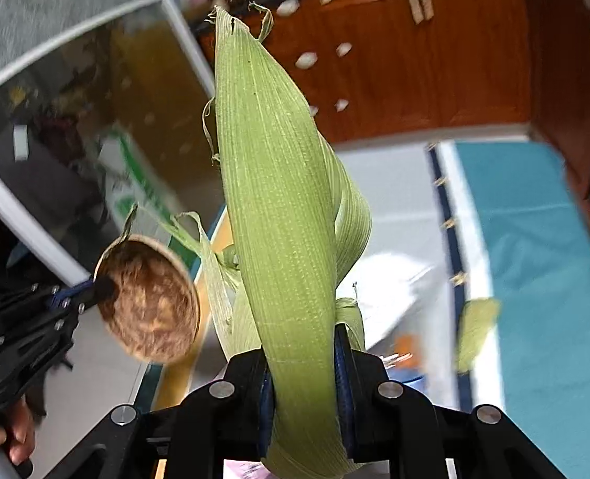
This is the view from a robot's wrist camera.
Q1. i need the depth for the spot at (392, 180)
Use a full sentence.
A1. Along the camera's viewing axis, the spot at (392, 180) is 47.0 centimetres out.

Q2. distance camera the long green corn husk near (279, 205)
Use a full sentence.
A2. From the viewpoint of this photo, the long green corn husk near (279, 205) is 8.3 centimetres away.

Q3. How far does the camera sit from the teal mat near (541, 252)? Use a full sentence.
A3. The teal mat near (541, 252) is at a depth of 29.7 centimetres.

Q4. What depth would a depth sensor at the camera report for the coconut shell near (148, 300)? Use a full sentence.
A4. Looking through the camera, the coconut shell near (148, 300) is about 24.4 centimetres away.

